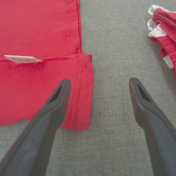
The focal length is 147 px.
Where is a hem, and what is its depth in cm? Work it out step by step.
Location: (80, 89)
Opposite edges: (74, 129), (91, 64)
Apparent size = sqrt((91 - 74)^2 + (129 - 64)^2) = 67 px
True size ≈ 7.3 cm
Depth = focal length * true size / apparent size = 147 * 7.3 / 67 = 16.0 cm
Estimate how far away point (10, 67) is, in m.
0.171
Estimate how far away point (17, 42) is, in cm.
19.5
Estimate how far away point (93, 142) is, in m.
0.137
